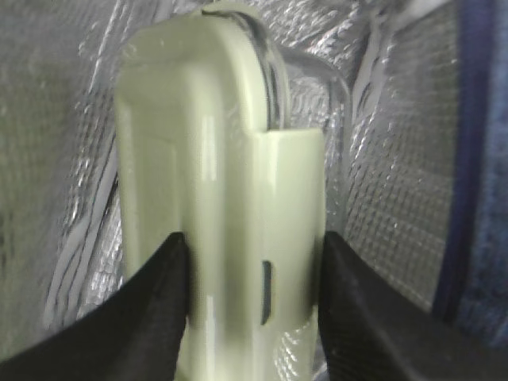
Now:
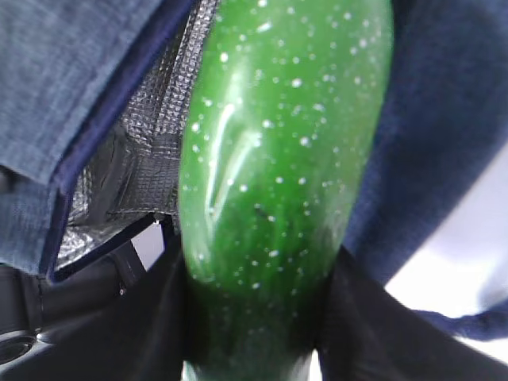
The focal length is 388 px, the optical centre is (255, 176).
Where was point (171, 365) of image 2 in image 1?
on the gripper
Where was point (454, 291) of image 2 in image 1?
out of view
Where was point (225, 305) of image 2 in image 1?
moved
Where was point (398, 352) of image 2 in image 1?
on the gripper
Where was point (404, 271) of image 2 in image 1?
out of view
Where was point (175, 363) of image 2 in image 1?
on the gripper
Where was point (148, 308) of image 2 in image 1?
on the gripper
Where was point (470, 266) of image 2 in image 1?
out of view
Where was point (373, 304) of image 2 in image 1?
on the gripper
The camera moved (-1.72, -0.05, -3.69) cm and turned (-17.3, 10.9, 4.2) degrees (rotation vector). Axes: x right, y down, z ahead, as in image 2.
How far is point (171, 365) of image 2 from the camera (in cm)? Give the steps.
Same point in image 1: it moves with the camera, so can't triangulate
Depth by eye ≈ 8.2 cm
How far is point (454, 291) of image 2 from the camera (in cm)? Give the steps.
Same point in image 1: out of view, so can't triangulate
Depth by eye ≈ 21.7 cm
